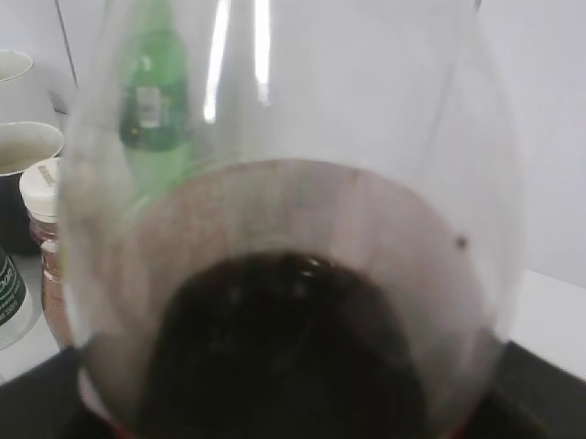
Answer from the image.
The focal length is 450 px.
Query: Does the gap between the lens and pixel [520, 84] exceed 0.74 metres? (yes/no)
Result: no
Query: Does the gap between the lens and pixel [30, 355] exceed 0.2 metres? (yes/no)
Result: yes
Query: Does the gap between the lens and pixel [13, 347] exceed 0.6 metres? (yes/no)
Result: no
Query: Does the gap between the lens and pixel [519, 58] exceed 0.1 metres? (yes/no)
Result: yes
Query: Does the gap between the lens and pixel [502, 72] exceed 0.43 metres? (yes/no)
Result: no
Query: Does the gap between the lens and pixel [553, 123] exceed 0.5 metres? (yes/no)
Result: no
